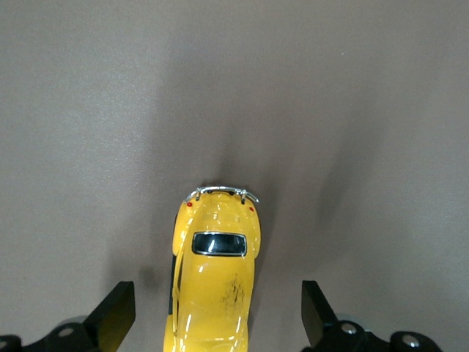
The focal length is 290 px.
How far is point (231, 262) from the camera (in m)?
0.13
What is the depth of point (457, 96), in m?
0.17
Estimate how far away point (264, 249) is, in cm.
16.8
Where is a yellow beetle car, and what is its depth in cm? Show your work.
Pixel: (217, 226)
Endpoints: (173, 267), (253, 274)
Size in the image = sqrt((253 - 173)**2 + (274 - 267)**2) = 80 px
Physical size ~ 3.9 cm
Depth = focal length * physical size / size in the image = 290 * 3.9 / 80 = 14.1 cm
